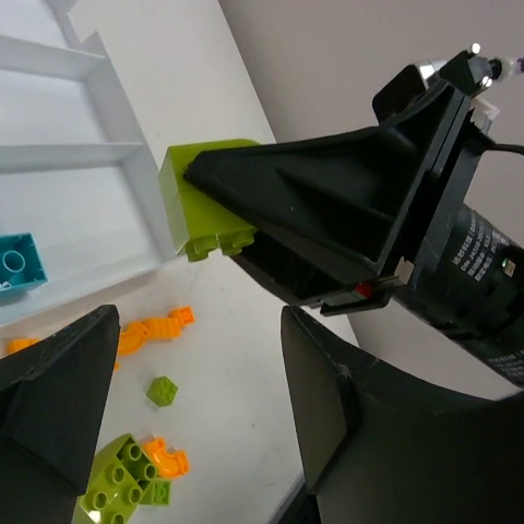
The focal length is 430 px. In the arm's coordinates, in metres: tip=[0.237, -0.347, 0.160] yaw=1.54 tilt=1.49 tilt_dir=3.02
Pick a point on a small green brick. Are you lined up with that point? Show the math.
Small green brick: at (162, 392)
Spot straight below the gripper: (8, 398)
Offset right in the image ≈ 0.104 m
Offset up in the image ≈ 0.023 m
Image right, in the arm's axes = (cos(yaw), sin(yaw)) = (cos(1.54), sin(1.54)) = (0.031, 1.000)
Image up, in the arm's axes = (-sin(yaw), cos(yaw)) = (-1.000, 0.031)
Move = offset right × image right + offset up × image up = 0.104 × (0.031, 1.000) + 0.023 × (-1.000, 0.031) = (-0.020, 0.105) m
Target = tip + move = (0.237, -0.347) + (-0.020, 0.105) = (0.217, -0.242) m
Distance to move = √((-0.020)² + 0.105²) = 0.107 m
Lined up (within 0.02 m)? 0.107 ≥ 0.02, so no
